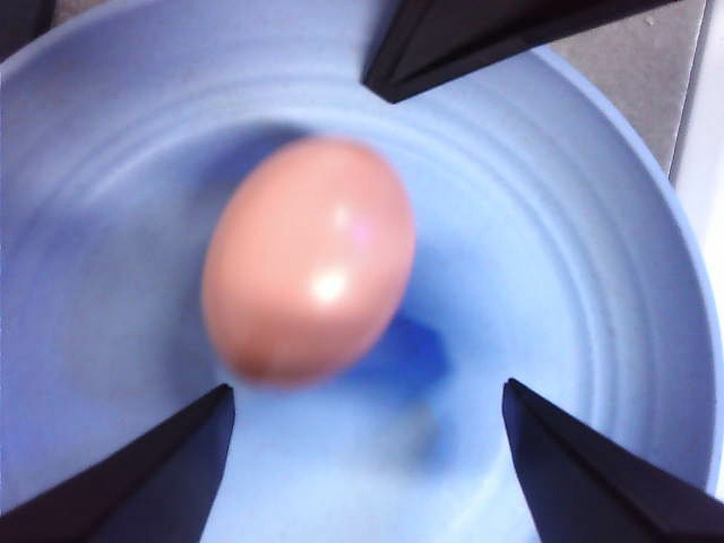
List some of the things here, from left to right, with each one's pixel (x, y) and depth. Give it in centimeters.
- brown egg: [309, 261], 14.0 cm
- blue bowl: [556, 255], 16.7 cm

